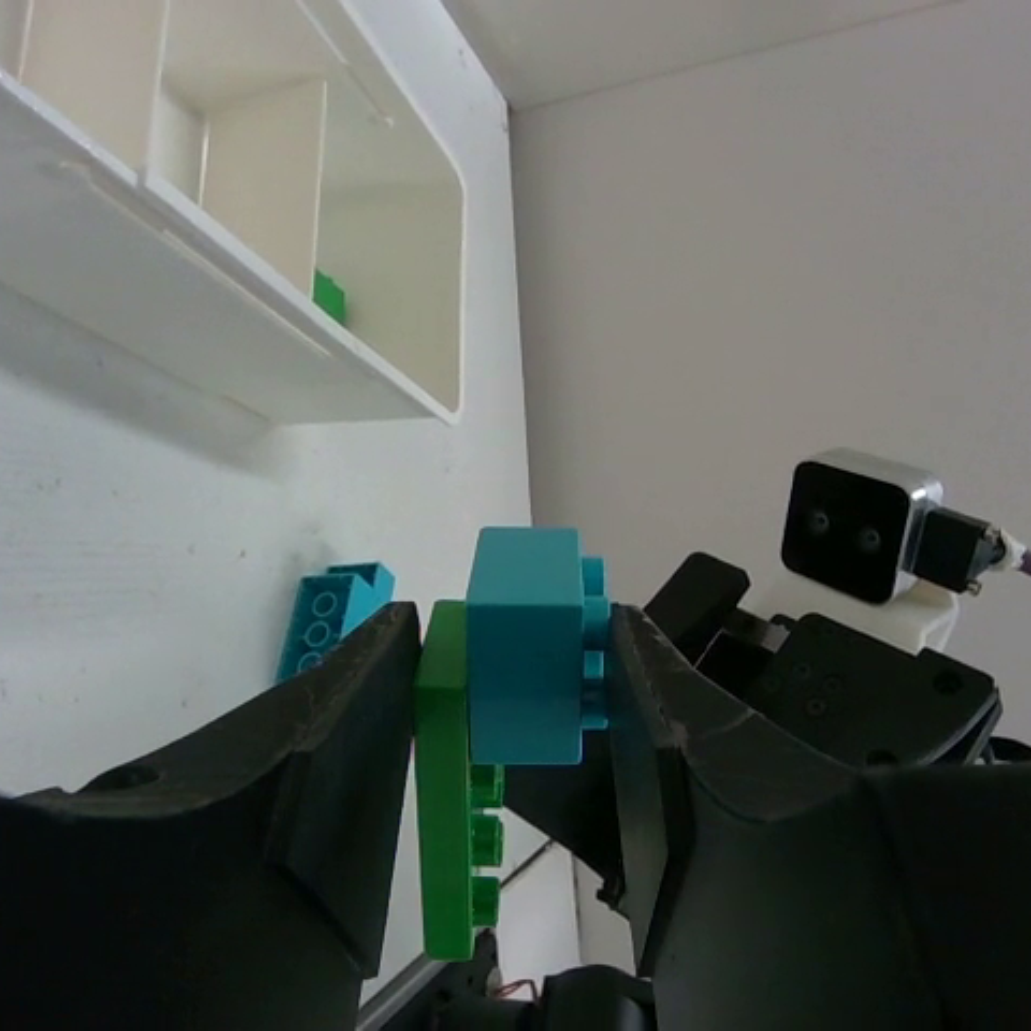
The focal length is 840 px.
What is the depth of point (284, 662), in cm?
40.4
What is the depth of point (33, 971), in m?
0.041
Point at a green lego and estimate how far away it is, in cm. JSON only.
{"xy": [458, 836], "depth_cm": 15.4}
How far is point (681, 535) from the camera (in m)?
0.774
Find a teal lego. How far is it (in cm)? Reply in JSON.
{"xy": [334, 600], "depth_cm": 41.3}
